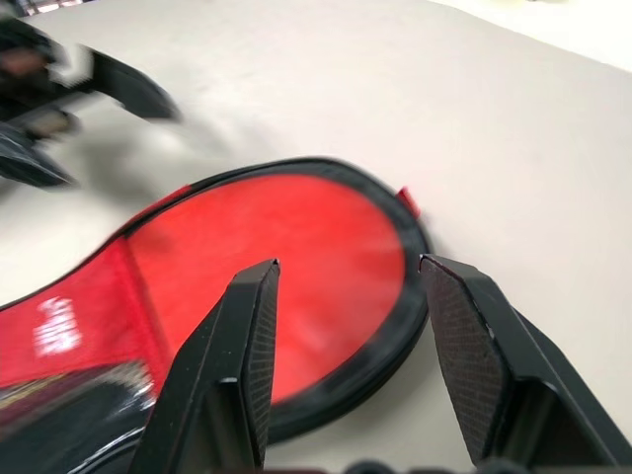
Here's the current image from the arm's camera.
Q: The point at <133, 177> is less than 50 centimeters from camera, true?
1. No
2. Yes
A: 2.
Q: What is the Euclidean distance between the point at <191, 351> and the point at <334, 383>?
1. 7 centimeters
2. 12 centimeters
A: 2.
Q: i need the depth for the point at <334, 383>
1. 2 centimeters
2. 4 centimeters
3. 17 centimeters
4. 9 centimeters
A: 3.
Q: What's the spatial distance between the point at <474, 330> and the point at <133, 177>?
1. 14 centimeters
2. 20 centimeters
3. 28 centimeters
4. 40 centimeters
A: 3.
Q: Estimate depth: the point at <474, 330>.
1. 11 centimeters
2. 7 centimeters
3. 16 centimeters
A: 2.
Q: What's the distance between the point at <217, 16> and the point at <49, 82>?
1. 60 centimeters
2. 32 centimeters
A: 2.
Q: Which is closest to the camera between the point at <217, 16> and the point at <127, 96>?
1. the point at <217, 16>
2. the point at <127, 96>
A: 2.
